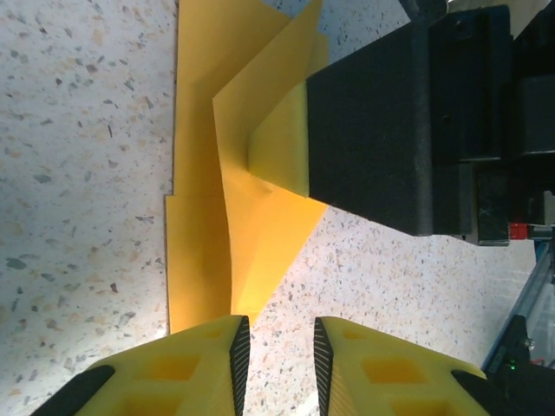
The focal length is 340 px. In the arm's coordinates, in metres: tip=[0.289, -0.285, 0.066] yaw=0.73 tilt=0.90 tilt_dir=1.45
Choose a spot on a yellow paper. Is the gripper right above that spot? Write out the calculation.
Yellow paper: at (222, 34)
Where the gripper would land: (187, 300)
Offset right in the picture ≈ 0.013 m
Offset up in the picture ≈ 0.115 m
Picture right, in the arm's axes = (cos(yaw), sin(yaw)) = (cos(0.73), sin(0.73)) = (0.745, 0.667)
Picture up, in the arm's axes = (-sin(yaw), cos(yaw)) = (-0.667, 0.745)
Move = offset right · picture right + offset up · picture up = 0.013 · (0.745, 0.667) + 0.115 · (-0.667, 0.745) = (-0.067, 0.094) m
Goal = tip + move = (0.289, -0.285) + (-0.067, 0.094) = (0.222, -0.191) m
Distance to move = √((-0.067)² + 0.094²) = 0.115 m
Lined up (within 0.02 m)? 0.115 ≥ 0.02, so no
